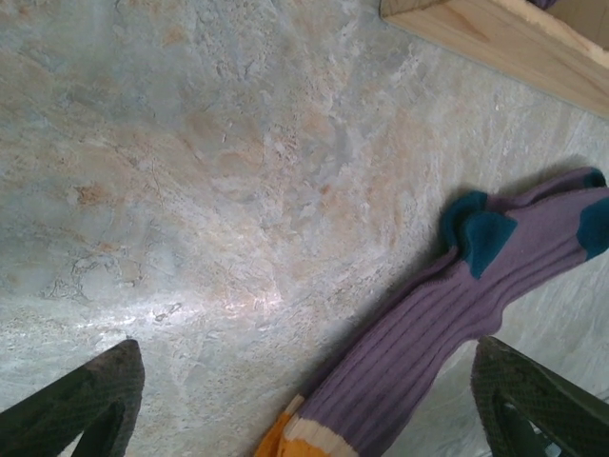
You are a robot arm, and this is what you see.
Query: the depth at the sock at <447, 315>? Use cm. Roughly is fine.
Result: approx. 23 cm
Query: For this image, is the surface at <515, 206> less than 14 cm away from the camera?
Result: nope
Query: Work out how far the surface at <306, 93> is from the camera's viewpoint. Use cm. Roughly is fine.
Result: approx. 15 cm
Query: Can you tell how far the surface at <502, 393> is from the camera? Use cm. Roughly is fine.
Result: approx. 8 cm
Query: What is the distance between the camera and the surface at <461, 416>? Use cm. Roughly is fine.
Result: approx. 30 cm
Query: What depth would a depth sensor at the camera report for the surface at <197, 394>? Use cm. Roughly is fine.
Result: approx. 16 cm
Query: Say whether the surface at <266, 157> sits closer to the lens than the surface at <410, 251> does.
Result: yep
